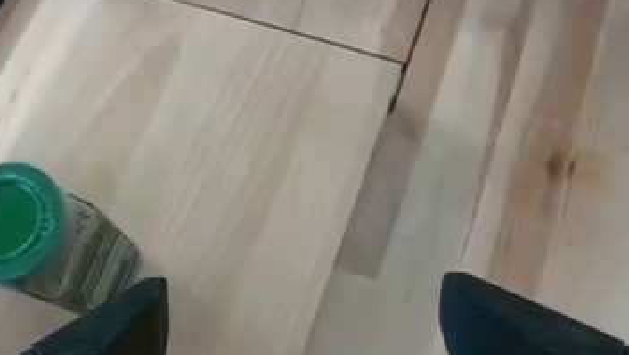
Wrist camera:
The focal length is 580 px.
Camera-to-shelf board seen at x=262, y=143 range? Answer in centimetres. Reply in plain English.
Around 32.4 cm.
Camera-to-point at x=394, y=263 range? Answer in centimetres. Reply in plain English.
Around 34.6 cm.
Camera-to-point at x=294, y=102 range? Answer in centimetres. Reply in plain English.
Around 33.4 cm.
